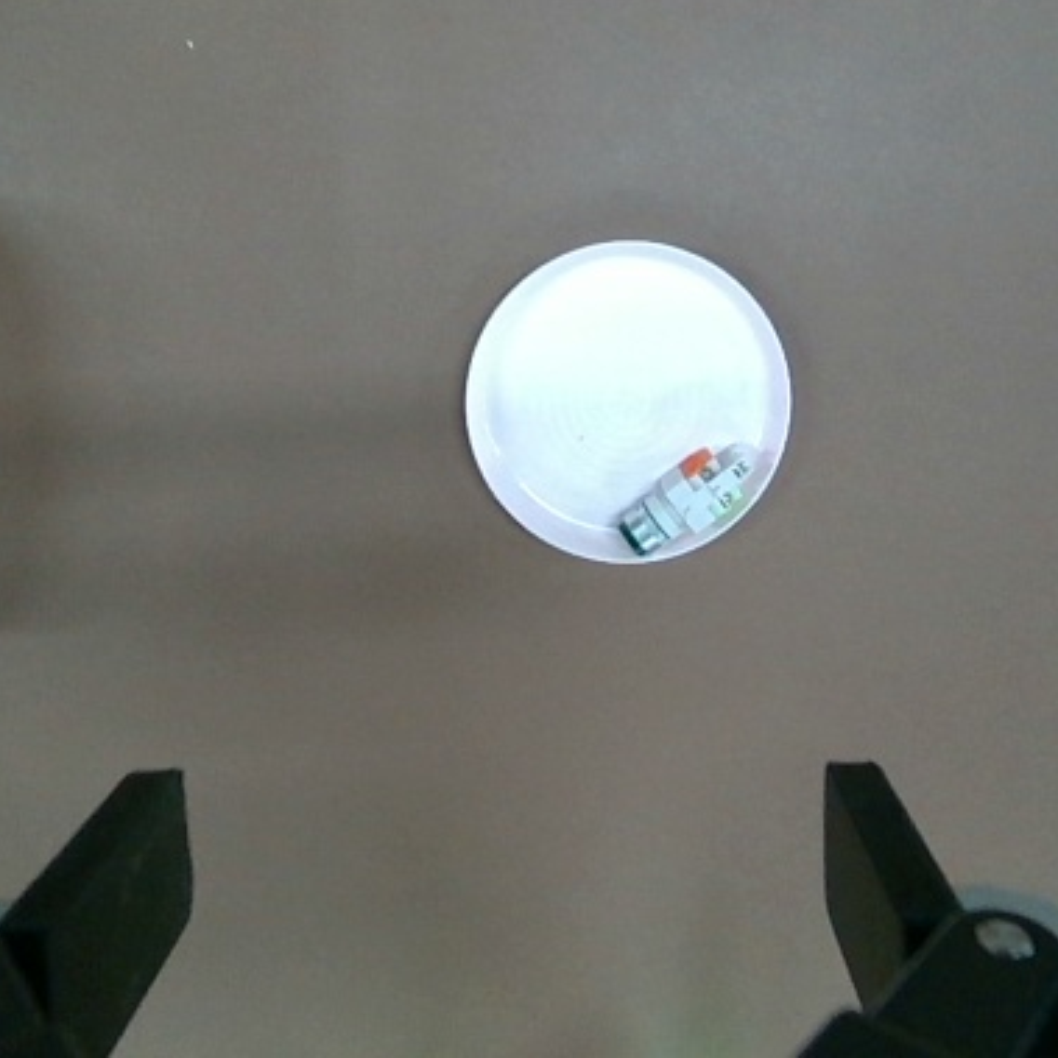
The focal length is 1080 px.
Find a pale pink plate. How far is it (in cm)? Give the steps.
Position in the image: (587, 403)
Endpoints: (514, 516), (743, 287)
Span in pixels = √((743 - 514)² + (516 - 287)²) = 324 px
Actual span ≈ 18.5 cm
Depth = focal length · actual span / span in pixels = 1080 · 18.5 / 324 = 61.7 cm
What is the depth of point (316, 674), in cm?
65.0
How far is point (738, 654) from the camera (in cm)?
65.0
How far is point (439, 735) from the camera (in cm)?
65.5
